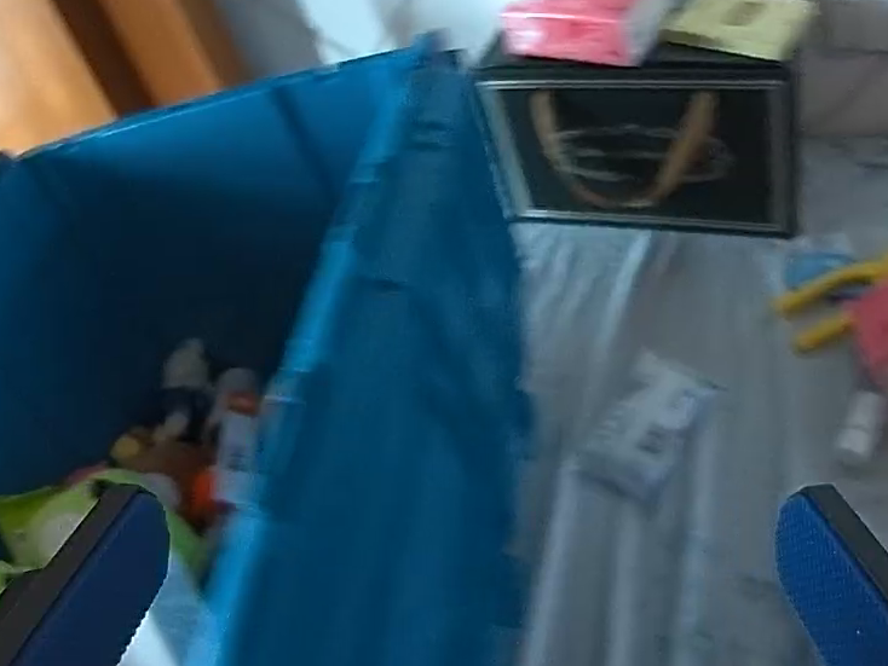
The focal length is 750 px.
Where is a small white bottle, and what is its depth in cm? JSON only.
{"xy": [860, 424], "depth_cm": 47.7}
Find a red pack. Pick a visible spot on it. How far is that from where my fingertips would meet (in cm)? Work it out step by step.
Where the fingertips would meet: at (480, 478), depth ≈ 12.9 cm
Red pack: at (586, 17), depth ≈ 56.1 cm
Ahead = object depth − fingertip depth = 56.1 − 12.9 = 43.2 cm
Right of the fingertips ≈ 8.7 cm
Down from the fingertips ≈ -24.0 cm
Straight-line distance = √(ahead² + right² + down²) = √(43.2² + 8.7² + (-24.0)²) = 50.2 cm
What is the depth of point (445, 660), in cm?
27.7
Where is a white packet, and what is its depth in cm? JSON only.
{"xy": [652, 422], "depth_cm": 53.1}
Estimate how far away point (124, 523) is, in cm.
9.5
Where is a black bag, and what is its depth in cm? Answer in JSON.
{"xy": [640, 150], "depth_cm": 63.5}
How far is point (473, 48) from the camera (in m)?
0.777
